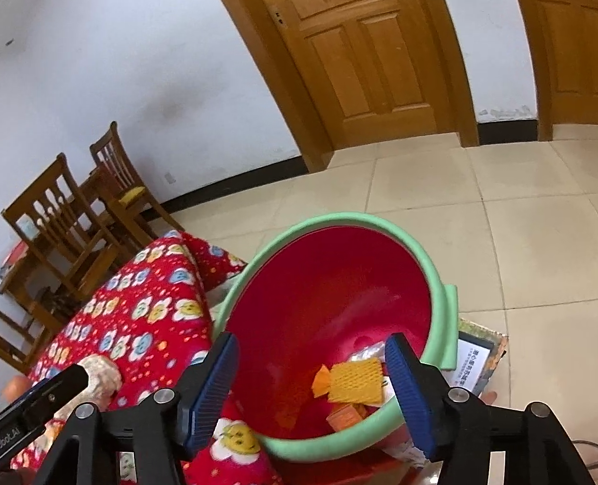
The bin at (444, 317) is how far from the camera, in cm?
19.2 cm
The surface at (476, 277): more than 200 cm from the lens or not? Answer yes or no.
No
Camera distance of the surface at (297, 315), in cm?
39.5 cm
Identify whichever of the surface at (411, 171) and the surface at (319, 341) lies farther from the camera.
The surface at (411, 171)
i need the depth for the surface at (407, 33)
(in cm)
114.4 cm
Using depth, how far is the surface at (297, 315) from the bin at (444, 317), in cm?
23.6 cm
